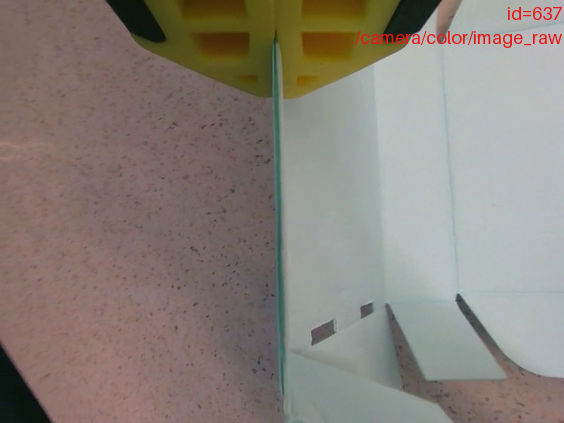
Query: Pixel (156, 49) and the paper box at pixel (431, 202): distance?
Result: About 6.6 inches.
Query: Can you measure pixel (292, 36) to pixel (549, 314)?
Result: Just about 7.5 inches.
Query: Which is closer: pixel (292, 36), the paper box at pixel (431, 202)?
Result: Pixel (292, 36) is closer to the camera.
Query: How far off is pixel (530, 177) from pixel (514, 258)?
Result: 1.7 inches
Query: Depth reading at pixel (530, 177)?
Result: The depth is 7.1 inches.
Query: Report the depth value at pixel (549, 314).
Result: That's 6.8 inches.
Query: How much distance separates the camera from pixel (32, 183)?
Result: Maybe 13.7 inches.
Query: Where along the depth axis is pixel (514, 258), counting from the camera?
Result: Looks like 7.2 inches.
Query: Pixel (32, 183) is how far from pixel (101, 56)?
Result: Approximately 6.0 inches.
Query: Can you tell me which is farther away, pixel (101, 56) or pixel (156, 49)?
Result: Pixel (101, 56) is further away.
